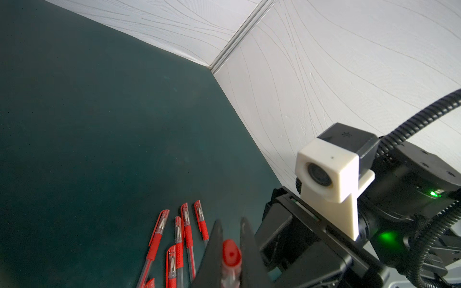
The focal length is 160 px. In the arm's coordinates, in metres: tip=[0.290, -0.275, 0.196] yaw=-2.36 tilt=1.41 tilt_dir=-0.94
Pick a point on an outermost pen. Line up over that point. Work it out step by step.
Outermost pen: pixel (154, 242)
Going straight down, the gripper lands at: (117, 284)
Gap right in the picture ≈ 0.024 m
Gap up in the picture ≈ 0.044 m
Picture right, in the arm's axes = (cos(yaw), sin(yaw)) = (cos(-2.36), sin(-2.36)) = (-0.710, -0.704)
Picture up, in the arm's axes = (-sin(yaw), cos(yaw)) = (0.704, -0.710)
Move = gap right · picture right + gap up · picture up = 0.024 · (-0.710, -0.704) + 0.044 · (0.704, -0.710) = (0.014, -0.048) m
Target = tip + move = (0.290, -0.275) + (0.014, -0.048) = (0.304, -0.323) m
Distance to move = √(0.014² + (-0.048)²) = 0.050 m
Lined up before the move (within 0.02 m)? 0.050 ≥ 0.02, so no
